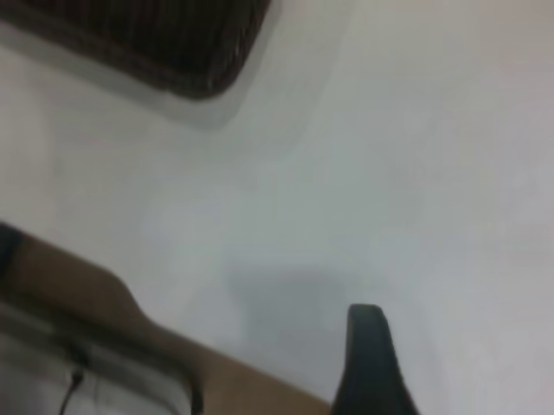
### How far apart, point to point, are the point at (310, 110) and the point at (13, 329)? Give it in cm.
About 62.3 centimetres, straight-line.

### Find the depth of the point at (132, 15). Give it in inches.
Depth: 19.4 inches.

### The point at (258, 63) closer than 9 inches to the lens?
No.

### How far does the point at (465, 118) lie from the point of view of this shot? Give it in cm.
I'd say 52.2 centimetres.

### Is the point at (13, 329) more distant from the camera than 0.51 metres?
Yes.

